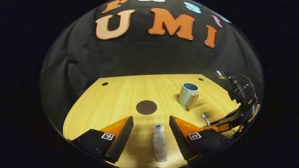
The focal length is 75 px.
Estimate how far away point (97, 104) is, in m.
0.29
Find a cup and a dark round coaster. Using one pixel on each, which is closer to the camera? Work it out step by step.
Cup: at (187, 94), depth ≈ 25.0 cm
Dark round coaster: at (146, 107), depth ≈ 28.2 cm
Depths: 25.0 < 28.2
Closer: cup
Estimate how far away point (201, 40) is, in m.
0.42
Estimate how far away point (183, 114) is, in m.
0.24
